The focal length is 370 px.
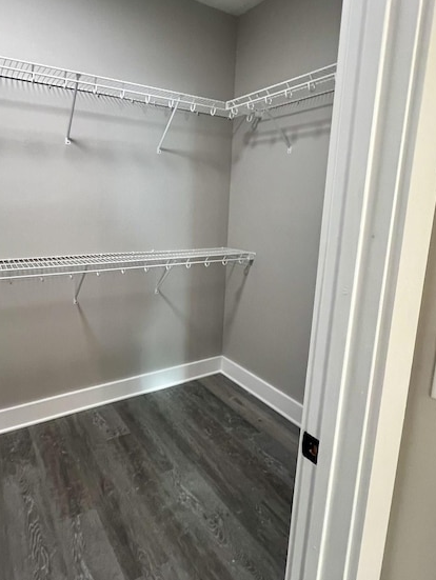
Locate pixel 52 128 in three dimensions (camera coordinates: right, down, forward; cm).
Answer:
(-91, -89, 189)

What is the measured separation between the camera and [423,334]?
633 millimetres

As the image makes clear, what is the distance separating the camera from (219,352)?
296 centimetres

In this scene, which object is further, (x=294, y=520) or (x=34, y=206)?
(x=34, y=206)

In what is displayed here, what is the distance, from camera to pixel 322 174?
2048 millimetres

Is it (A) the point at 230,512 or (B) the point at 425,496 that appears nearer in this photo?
(B) the point at 425,496

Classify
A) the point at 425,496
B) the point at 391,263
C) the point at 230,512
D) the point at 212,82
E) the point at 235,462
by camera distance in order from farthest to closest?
the point at 212,82 → the point at 235,462 → the point at 230,512 → the point at 425,496 → the point at 391,263

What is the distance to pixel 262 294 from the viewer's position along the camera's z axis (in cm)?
253

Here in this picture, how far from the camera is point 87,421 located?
2.22 m

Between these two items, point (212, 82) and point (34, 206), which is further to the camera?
point (212, 82)

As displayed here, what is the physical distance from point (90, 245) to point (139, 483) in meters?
1.31

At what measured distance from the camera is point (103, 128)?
205 cm

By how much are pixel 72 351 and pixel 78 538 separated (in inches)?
40.3

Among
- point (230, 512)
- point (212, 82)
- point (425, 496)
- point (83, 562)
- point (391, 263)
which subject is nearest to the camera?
point (391, 263)

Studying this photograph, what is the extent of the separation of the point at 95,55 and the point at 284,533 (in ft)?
8.37

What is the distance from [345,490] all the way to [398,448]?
0.12 meters

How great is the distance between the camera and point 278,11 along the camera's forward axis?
2.14 m

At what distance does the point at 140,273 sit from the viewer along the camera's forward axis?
238 centimetres

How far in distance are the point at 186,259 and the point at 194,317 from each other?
1.65 ft

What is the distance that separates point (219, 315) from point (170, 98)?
1.57 metres

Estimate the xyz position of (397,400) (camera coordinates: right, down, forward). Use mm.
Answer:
(289, 177, 634)

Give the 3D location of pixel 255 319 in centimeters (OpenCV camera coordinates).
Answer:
(25, 20, 262)

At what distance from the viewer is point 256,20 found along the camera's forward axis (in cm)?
229
